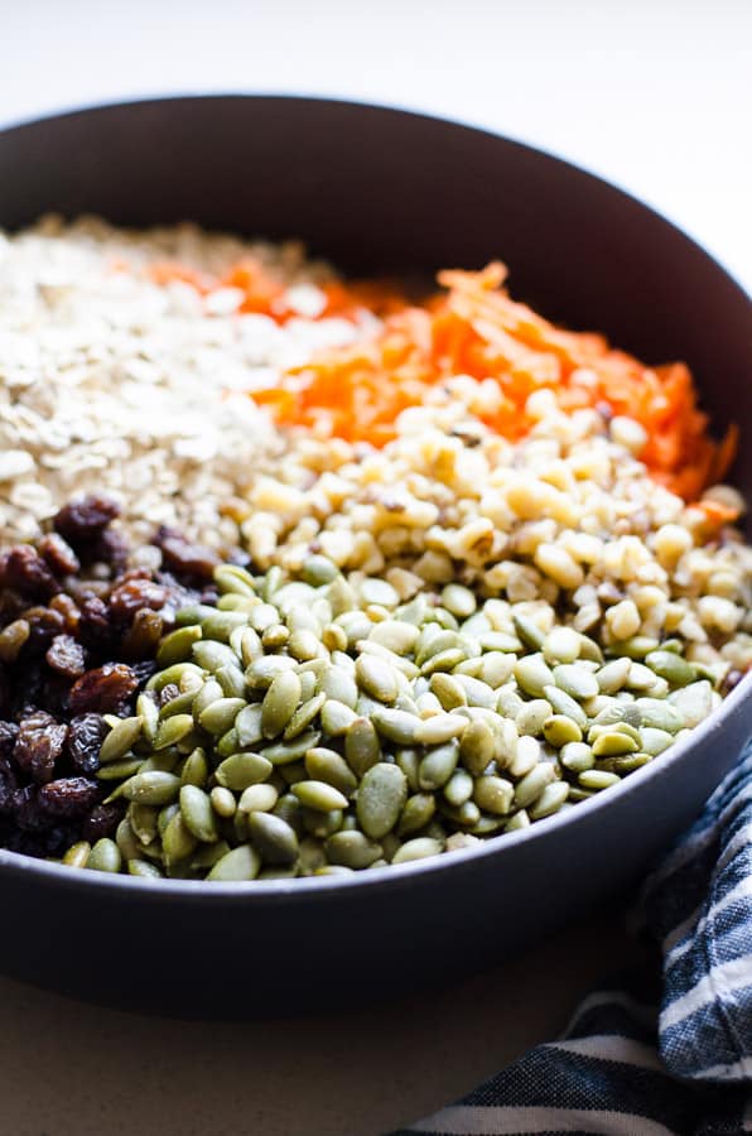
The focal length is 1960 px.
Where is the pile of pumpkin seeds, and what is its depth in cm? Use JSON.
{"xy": [371, 727], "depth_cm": 37.9}
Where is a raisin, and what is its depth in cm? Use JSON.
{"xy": [102, 688], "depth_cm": 40.0}
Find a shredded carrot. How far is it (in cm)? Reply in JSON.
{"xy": [478, 354], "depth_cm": 48.2}
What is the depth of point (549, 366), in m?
0.478
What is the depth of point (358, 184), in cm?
52.2
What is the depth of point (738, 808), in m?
0.397
